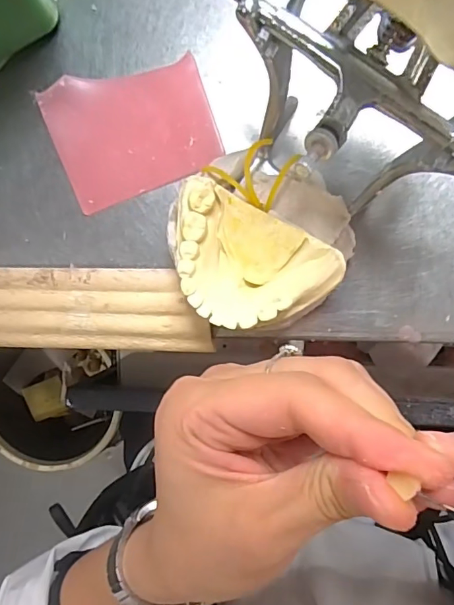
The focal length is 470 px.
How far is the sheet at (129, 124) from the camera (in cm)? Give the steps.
Endpoints: (55, 150), (205, 91)
Real size ≈ 7.4 cm
Size in pixels = √((205 − 55)² + (150 − 91)²) = 161 px
Distance from the camera = focal length × real size / size in pixels = 470 × 7.4 / 161 = 21.6 cm
